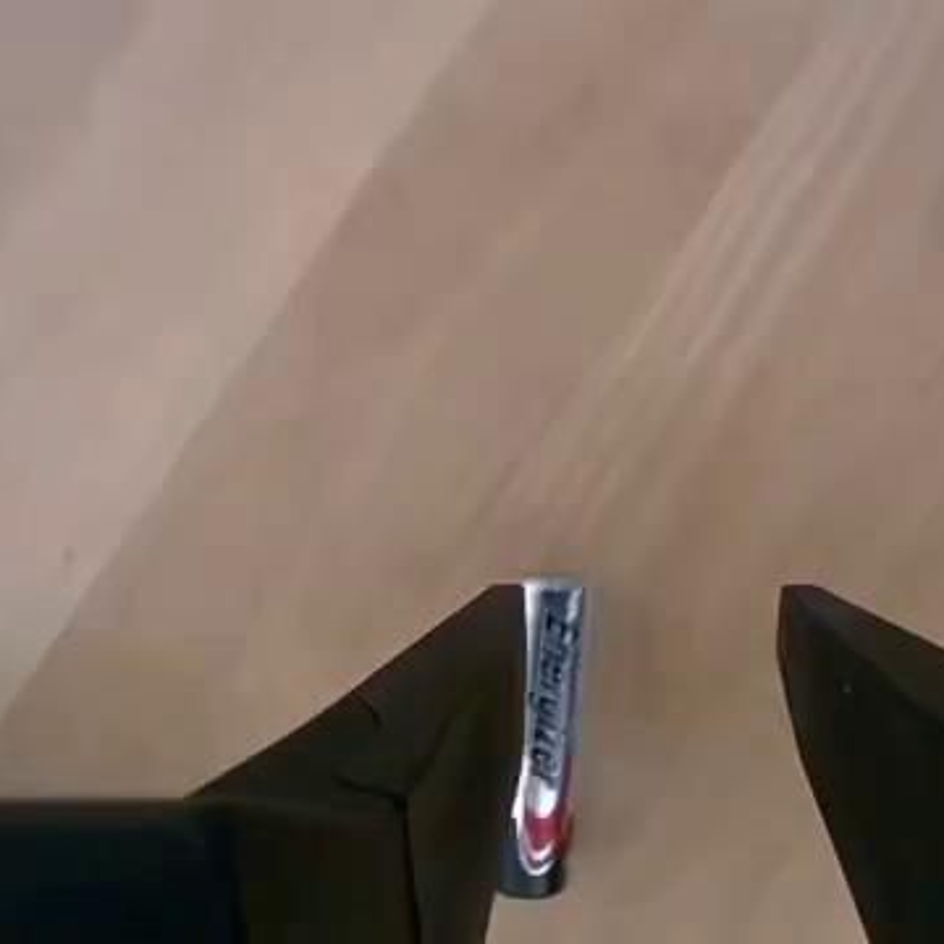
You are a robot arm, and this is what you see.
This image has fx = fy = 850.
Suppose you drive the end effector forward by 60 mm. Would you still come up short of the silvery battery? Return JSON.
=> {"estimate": false}
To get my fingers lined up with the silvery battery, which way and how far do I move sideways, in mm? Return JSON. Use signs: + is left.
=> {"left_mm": 15}
